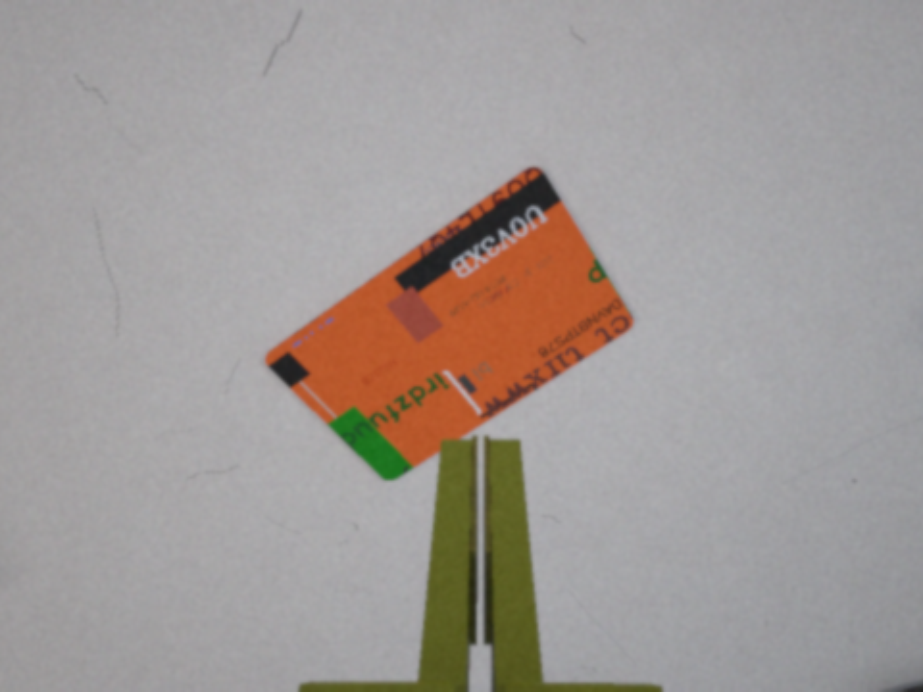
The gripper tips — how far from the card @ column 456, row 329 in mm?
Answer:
64mm
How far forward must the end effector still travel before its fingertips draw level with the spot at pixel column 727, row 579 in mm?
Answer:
79mm
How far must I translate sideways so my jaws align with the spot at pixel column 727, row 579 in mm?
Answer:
right by 90mm
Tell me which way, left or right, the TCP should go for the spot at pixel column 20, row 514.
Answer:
left
